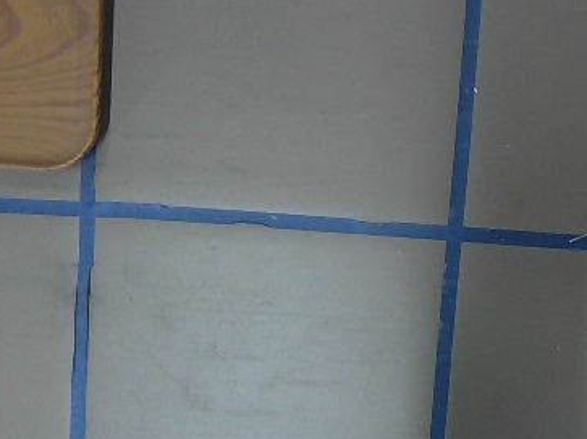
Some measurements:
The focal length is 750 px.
- Is the surface at (471, 86) out past 0.2 metres from the camera? Return a boolean.
- True
- the surface at (361, 246) further than 0.25 metres from cam
Return a boolean.
- True
- please estimate depth for the surface at (513, 73)
- 0.469 metres
- What's the z-distance of the surface at (227, 407) from the camera?
- 0.501 metres
- Does the surface at (266, 99) fall at a range of less than 0.21 metres from the camera? Return a boolean.
- False
